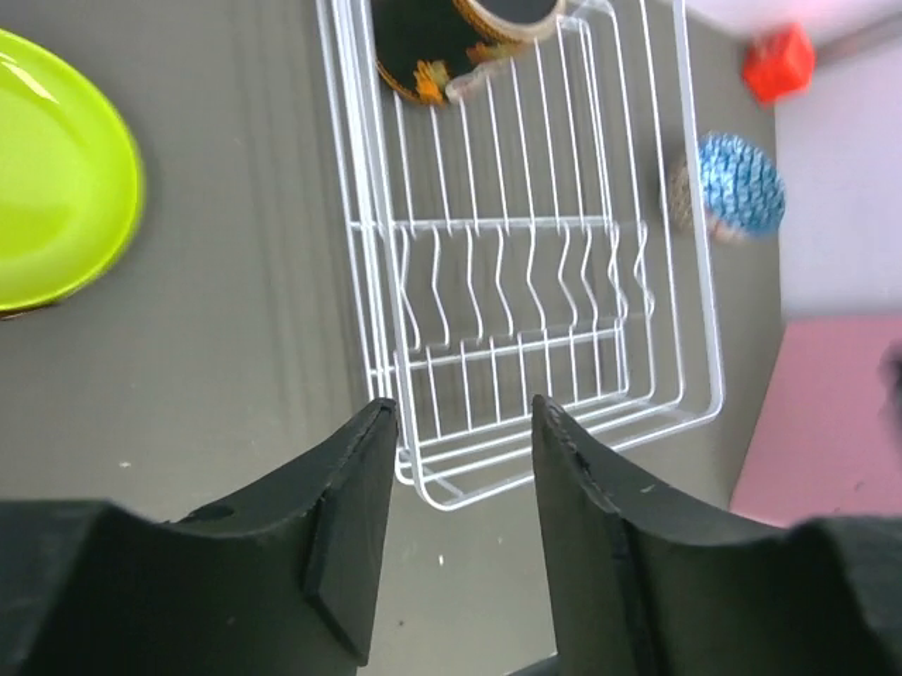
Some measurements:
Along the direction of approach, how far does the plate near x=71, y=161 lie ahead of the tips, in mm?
195 mm
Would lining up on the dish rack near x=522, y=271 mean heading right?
Yes
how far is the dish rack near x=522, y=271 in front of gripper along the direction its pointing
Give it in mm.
294 mm
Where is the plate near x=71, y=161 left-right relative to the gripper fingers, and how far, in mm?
225 mm left
